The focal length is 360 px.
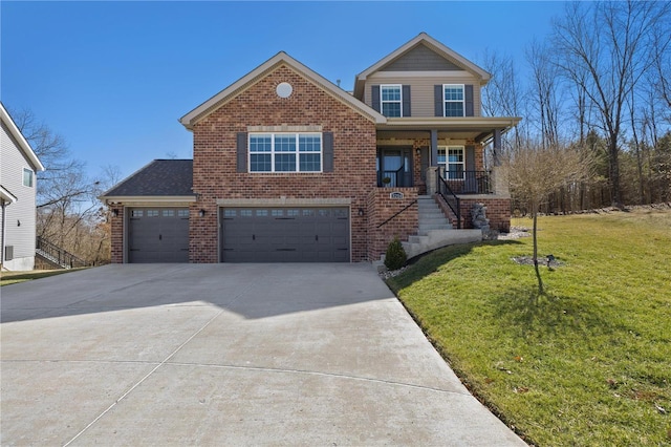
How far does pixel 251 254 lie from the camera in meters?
14.3

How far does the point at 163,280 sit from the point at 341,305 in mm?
5796

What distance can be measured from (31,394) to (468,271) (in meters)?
7.19

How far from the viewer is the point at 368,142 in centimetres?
1435

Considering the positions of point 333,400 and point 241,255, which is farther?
point 241,255

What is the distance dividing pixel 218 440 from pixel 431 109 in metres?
16.4

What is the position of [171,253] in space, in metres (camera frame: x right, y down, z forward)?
(-6.61, 1.20, 14.58)

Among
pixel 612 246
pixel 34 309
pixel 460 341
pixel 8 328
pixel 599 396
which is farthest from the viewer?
pixel 612 246

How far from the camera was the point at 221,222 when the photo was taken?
14398mm

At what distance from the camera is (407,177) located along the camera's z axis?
16.7m

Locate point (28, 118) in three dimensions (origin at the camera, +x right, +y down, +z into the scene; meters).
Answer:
(-26.11, -8.97, 30.80)

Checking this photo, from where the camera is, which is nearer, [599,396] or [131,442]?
[131,442]

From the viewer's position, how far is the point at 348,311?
6.35m

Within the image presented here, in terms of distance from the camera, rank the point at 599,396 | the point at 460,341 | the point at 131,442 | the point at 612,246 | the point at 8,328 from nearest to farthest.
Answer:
the point at 131,442 < the point at 599,396 < the point at 460,341 < the point at 8,328 < the point at 612,246

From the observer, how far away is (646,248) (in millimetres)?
8570

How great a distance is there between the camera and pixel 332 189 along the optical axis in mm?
14211

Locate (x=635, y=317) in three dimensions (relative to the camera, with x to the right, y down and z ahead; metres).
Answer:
(3.98, 1.24, 4.79)

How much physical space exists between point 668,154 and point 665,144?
381 centimetres

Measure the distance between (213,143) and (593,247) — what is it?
42.6 ft

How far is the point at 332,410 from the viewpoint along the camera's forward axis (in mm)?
3139

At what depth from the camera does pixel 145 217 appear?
14.6 m

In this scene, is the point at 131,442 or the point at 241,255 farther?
the point at 241,255

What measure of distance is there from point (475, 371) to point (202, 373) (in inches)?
115
